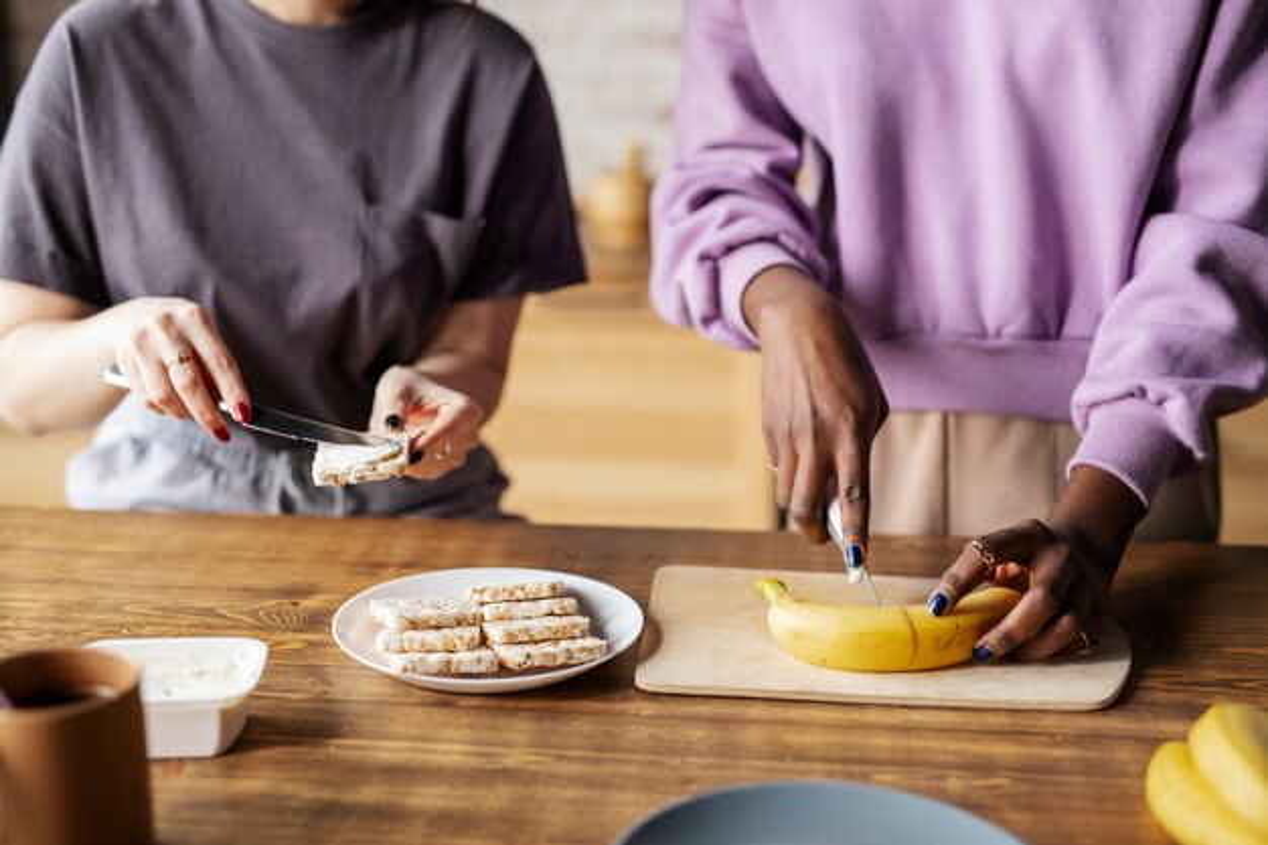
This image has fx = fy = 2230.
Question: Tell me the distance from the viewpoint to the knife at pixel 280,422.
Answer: About 1.76 m

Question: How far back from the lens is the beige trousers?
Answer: About 2.00 m

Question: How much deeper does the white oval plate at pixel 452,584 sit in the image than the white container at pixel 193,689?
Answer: About 0.25 m

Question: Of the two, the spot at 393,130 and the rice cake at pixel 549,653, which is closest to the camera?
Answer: The rice cake at pixel 549,653

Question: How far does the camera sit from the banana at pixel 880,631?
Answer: About 1.59 m

